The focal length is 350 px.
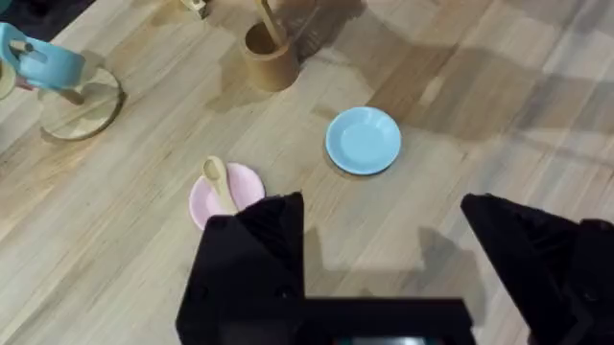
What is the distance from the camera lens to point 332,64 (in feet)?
1.382

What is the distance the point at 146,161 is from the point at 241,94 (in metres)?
0.134

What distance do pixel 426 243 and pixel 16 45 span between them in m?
0.412

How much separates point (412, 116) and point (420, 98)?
2.6 centimetres

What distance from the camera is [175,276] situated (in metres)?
0.350

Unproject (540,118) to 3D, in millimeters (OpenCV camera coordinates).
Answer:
(254, -62, 375)

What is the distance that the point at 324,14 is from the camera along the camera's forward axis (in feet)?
1.471

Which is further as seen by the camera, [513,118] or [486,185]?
[513,118]

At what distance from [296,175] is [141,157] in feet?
0.595

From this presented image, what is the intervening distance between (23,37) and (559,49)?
55.1 centimetres

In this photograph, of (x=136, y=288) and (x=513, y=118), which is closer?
(x=136, y=288)

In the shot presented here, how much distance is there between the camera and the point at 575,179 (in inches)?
13.74

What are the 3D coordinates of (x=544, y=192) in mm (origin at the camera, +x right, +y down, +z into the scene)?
(239, 16, 348)

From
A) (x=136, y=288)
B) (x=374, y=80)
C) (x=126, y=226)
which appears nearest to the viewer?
(x=136, y=288)

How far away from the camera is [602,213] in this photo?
1.103ft

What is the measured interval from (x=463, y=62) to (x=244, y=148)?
273 millimetres

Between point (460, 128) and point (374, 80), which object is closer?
point (460, 128)

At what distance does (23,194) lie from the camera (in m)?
0.397

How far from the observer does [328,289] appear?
0.333 m

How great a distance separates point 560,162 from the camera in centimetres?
35.6

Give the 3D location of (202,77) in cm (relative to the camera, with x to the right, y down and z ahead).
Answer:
(-12.5, -12.2, 43.2)

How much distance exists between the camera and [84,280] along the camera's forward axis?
357 mm

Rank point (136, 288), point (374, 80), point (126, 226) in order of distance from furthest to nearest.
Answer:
point (374, 80) > point (126, 226) > point (136, 288)
